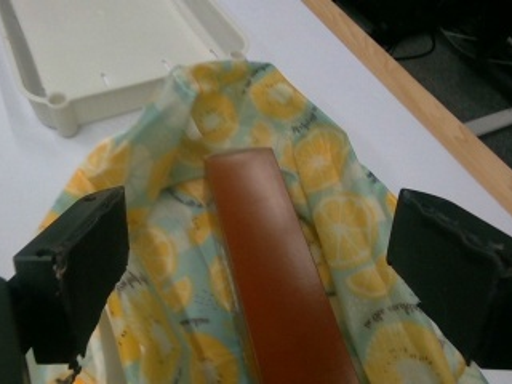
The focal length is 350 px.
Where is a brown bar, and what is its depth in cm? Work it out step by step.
Pixel: (269, 264)
Opposite edges: (236, 287), (313, 259)
Span in pixels = √((313 - 236)² + (287 - 259)²) = 82 px
Physical span ≈ 4.8 cm
Depth = focal length × physical span / span in pixels = 350 × 4.8 / 82 = 20.5 cm
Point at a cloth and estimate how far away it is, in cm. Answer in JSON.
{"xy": [341, 223], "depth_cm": 22.0}
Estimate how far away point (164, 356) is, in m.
0.160
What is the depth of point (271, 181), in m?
0.228
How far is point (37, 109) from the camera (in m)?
0.279
